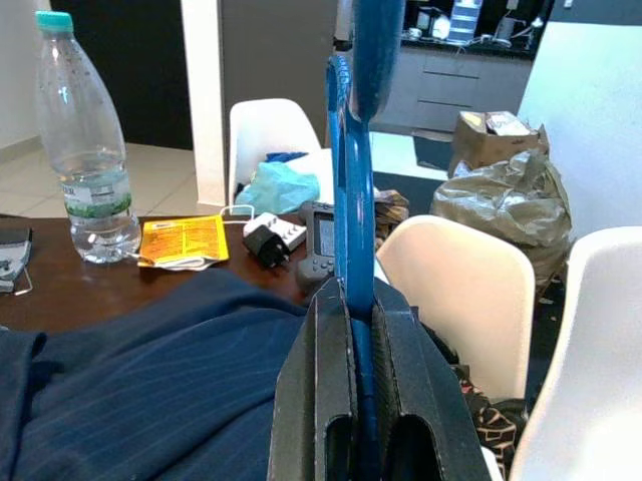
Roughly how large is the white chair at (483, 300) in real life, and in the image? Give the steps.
Physical size ≈ 26.5 cm
Edge pixels: (416, 217), (528, 357)
Apparent size = √((528 - 416)² + (357 - 217)²) = 179 px
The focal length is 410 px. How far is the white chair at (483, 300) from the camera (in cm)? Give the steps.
Depth = focal length · physical size / apparent size = 410 · 26.5 / 179 = 60.7 cm
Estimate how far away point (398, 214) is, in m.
1.140
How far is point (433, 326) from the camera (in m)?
0.684
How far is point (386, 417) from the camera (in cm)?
6.8
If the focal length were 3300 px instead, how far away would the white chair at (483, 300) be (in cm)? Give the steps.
Depth = focal length · physical size / apparent size = 3300 · 26.5 / 179 = 488.5 cm
